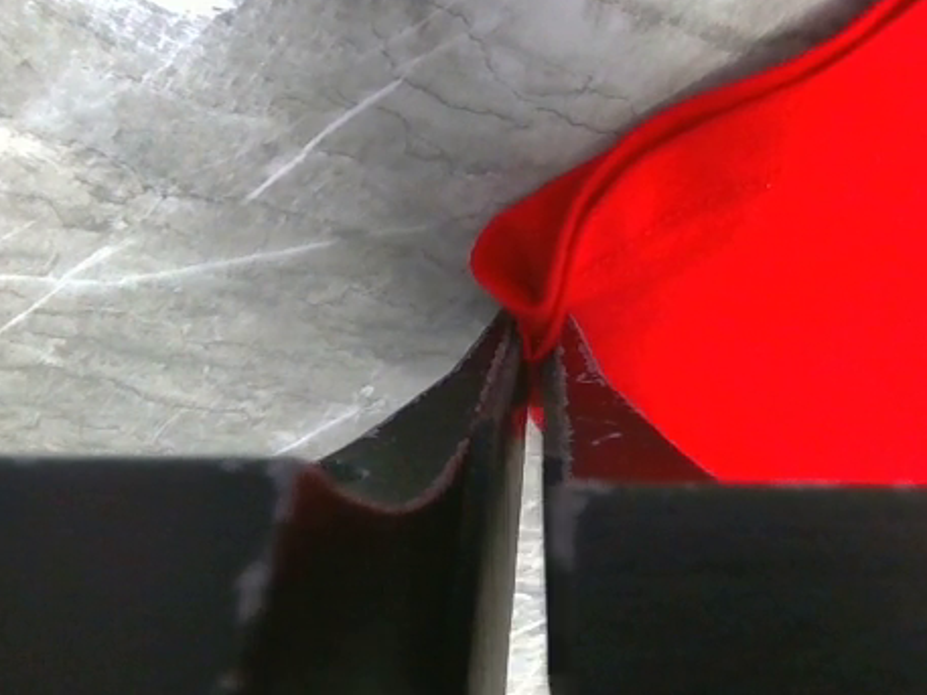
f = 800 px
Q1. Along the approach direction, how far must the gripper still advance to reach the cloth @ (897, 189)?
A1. About 0.020 m

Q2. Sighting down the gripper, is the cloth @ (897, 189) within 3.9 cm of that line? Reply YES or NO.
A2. NO

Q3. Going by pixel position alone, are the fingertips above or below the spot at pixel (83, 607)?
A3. Above

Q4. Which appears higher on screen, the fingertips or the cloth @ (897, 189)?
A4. The cloth @ (897, 189)

